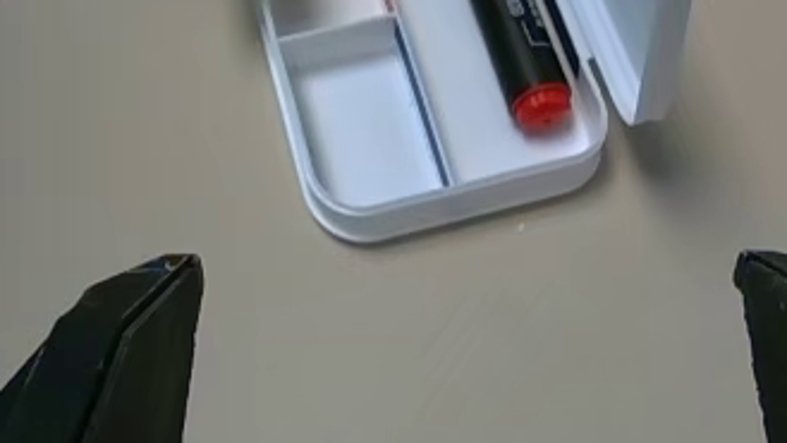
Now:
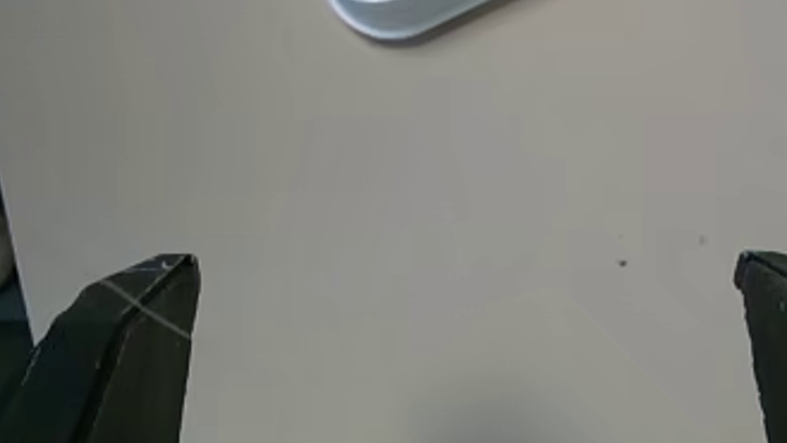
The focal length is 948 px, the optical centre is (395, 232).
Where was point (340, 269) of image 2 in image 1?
[281, 430]
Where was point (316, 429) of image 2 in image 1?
out of view
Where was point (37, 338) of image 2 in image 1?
out of view
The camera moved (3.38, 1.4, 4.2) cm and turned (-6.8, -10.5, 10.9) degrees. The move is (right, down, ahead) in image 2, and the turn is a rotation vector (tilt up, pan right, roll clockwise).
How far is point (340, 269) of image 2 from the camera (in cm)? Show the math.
In image 1: (281, 430)
Lens distortion: small
Without the rotation = (281, 430) rotated by (6.8, 10.5, -10.9) degrees = (483, 316)
Parallax in x = 483 − 340 = 143 px
Pixels from centre = 483 − 395 = 88 px
Depth = (focal length × move right − pixels from centre × move ahead) / parallax = (948 × 3.38 − 88 × 4.2) / 143 = (3204.24 − 369.6) / 143 = 2834.64 / 143 = 19.8 cm
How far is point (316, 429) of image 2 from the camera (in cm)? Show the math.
In image 1: out of view, so can't triangulate
Depth by eye ≈ 19.1 cm
